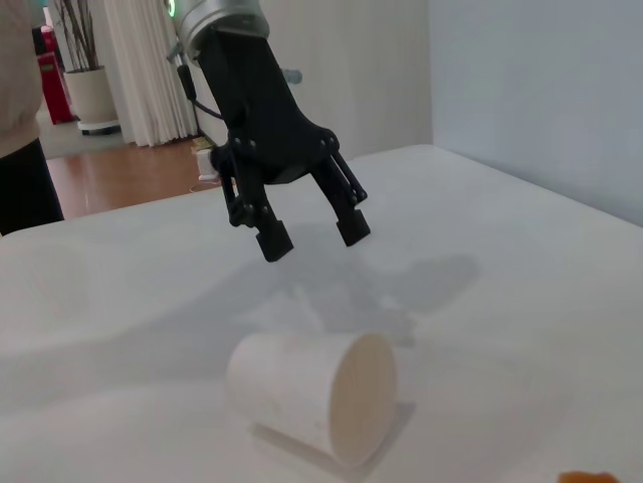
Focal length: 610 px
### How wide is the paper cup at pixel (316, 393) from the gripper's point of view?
Best guess: 0.06 m.

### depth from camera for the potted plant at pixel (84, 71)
It's about 3.73 m away.

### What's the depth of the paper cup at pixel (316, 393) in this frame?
It's roughly 0.31 m from the lens.

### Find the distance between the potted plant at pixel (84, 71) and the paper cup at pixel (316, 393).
It comes to 3.89 m.

